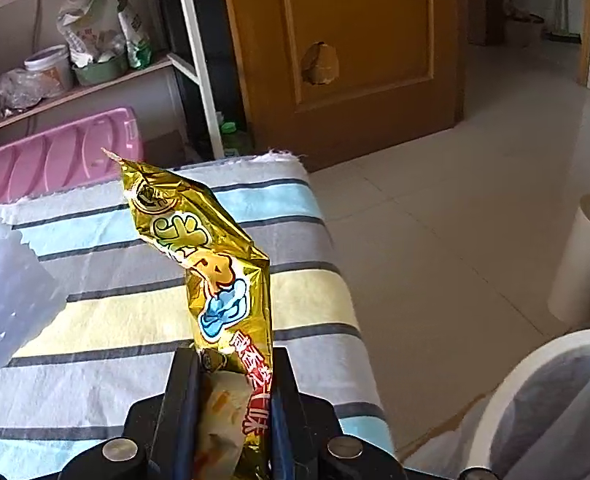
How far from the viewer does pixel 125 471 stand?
66 mm

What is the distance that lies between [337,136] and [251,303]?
123.2 cm

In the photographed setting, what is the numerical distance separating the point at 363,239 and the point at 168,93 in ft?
2.39

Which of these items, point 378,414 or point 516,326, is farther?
point 516,326

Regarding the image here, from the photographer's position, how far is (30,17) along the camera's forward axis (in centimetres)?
99.2

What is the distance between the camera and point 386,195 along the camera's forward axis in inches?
47.81

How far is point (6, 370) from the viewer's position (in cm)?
22.2

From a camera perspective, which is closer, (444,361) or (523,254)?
(444,361)

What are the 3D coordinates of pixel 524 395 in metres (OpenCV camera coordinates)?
(0.155, 0.098, 0.256)

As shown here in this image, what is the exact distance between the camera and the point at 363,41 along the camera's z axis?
1.17 metres

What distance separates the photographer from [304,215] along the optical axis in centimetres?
32.2

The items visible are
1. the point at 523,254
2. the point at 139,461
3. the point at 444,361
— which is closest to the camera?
the point at 139,461

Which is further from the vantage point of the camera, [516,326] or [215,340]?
[516,326]

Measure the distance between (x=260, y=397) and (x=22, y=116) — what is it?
1180 mm

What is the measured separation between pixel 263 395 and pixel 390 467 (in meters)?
0.04

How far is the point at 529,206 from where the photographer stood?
3.789ft

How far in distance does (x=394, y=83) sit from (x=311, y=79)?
29.6 cm

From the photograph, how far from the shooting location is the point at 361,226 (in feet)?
3.67

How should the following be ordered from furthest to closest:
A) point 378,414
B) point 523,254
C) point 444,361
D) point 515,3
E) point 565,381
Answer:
point 515,3, point 523,254, point 444,361, point 565,381, point 378,414

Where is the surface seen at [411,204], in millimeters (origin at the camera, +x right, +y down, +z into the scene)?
(315, -95, 1180)

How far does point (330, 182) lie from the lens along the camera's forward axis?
1283mm

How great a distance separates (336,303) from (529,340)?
745 mm

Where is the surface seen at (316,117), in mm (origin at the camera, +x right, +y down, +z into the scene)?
(65, -341, 1231)
